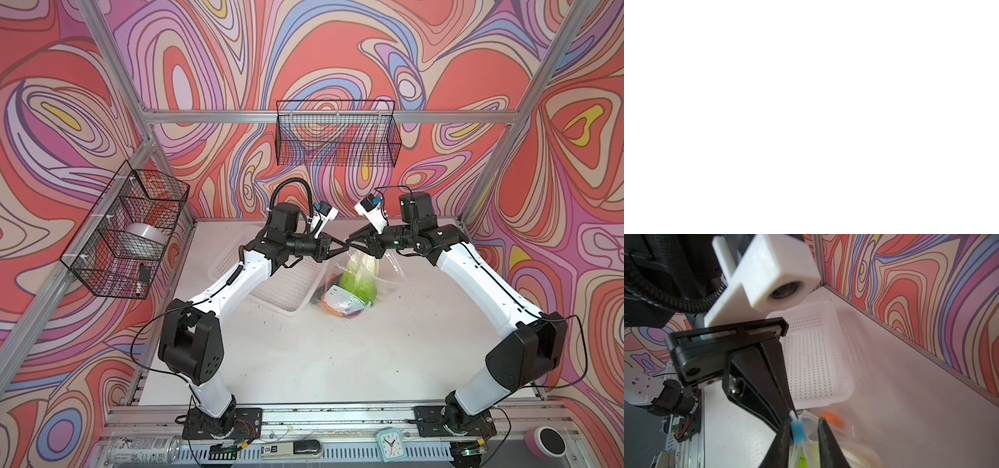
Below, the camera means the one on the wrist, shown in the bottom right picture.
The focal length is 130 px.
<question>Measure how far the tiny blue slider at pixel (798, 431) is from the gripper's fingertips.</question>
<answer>About 7 millimetres</answer>
